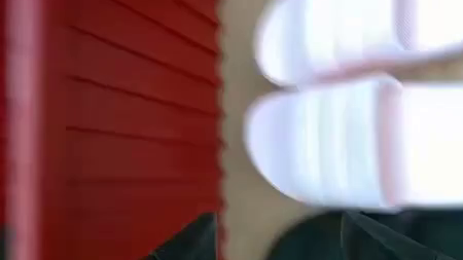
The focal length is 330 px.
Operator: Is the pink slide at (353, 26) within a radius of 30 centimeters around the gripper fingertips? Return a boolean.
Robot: True
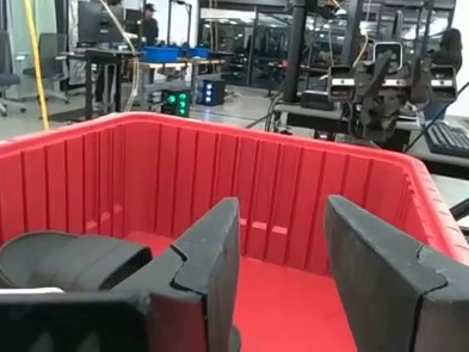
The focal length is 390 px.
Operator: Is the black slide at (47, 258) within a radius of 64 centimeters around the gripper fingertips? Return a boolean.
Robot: True
